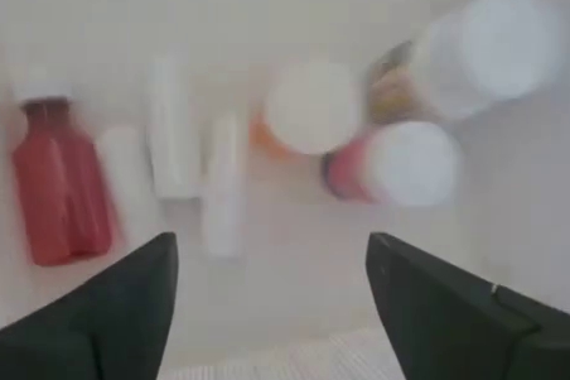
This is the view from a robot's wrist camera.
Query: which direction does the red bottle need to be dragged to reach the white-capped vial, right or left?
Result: Right
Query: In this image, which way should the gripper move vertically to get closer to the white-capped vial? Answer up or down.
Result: Up
